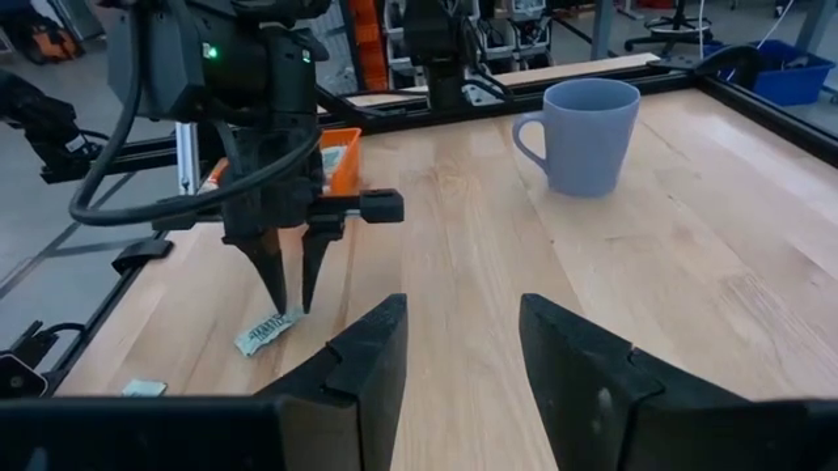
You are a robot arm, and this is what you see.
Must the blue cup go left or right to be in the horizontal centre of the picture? Left.
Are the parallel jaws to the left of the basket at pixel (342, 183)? No.
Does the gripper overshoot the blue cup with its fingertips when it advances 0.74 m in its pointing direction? Yes.
